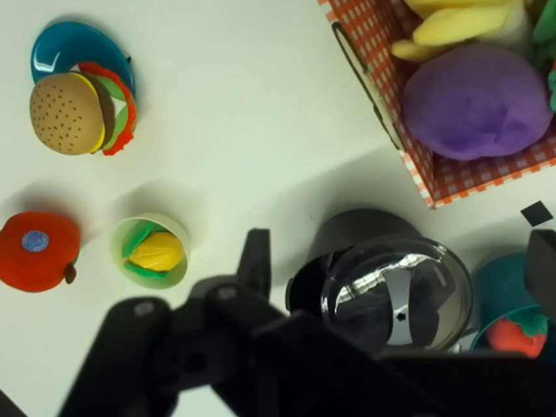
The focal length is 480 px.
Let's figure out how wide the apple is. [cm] Maybe 6.8 centimeters.
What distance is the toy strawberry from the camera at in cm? Roughly 39.1 centimeters.
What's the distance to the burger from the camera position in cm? About 36.0 centimeters.
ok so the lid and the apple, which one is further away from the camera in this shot That would be the apple.
